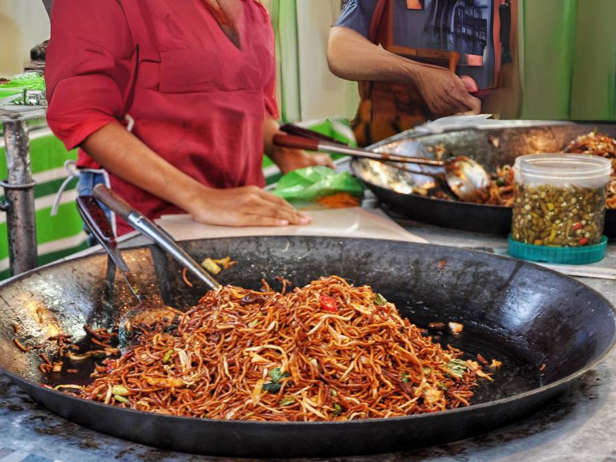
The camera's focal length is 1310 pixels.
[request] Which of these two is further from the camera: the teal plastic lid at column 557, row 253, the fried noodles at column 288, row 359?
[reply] The teal plastic lid.
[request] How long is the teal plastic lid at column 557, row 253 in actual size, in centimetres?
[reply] 12.9 centimetres.
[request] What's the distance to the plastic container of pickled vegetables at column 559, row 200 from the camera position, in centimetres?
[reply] 167.7 centimetres.
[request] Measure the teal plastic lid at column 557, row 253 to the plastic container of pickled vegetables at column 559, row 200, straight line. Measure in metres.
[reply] 0.072 metres.
